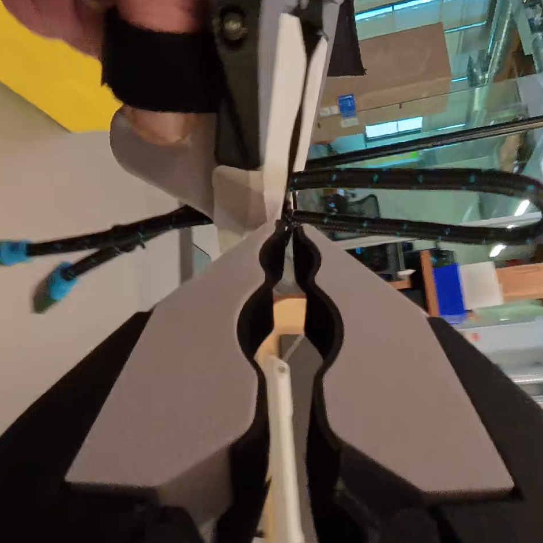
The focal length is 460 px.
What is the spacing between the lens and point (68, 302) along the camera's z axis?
0.45 m

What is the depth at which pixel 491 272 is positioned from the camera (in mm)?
1744

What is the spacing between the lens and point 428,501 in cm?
6.2

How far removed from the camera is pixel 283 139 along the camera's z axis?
141 millimetres

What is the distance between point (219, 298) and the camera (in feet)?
0.33

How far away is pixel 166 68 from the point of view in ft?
0.41

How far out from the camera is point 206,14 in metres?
0.12

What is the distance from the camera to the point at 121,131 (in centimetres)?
15.4
